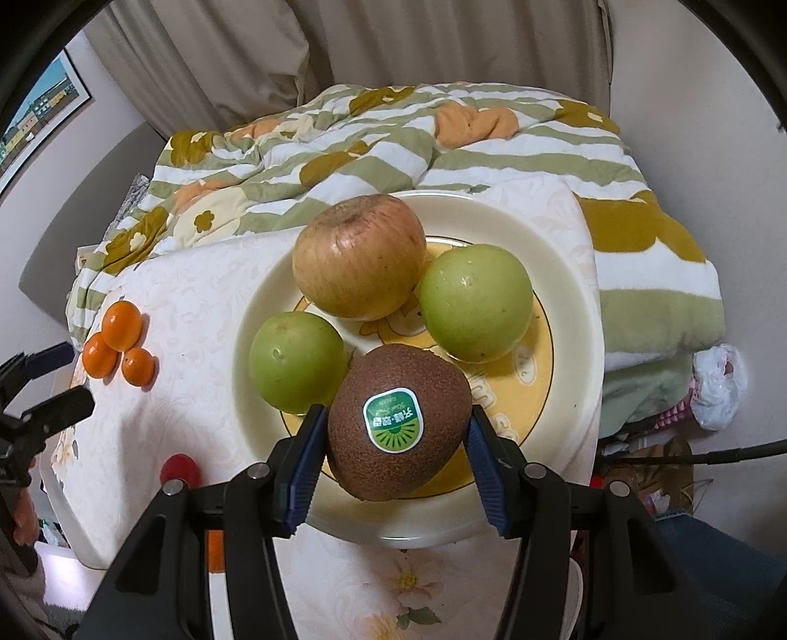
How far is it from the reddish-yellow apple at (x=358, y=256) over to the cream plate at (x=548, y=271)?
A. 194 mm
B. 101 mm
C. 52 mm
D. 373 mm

B.

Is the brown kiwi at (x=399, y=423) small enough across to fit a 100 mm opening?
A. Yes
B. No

A.

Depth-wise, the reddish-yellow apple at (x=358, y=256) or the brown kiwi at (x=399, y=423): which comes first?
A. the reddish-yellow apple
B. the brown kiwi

B.

